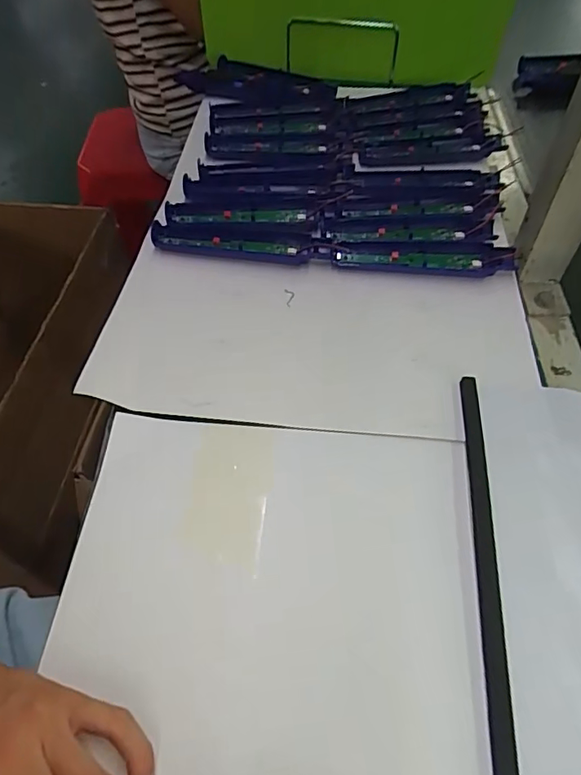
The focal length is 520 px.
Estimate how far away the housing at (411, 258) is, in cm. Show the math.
Edges: (330, 259), (514, 259)
Real size ≈ 17.8 cm
Size in the image = 514 − 330 = 184 px
Depth = focal length × real size / size in the image = 520 × 17.8 / 184 = 50.3 cm
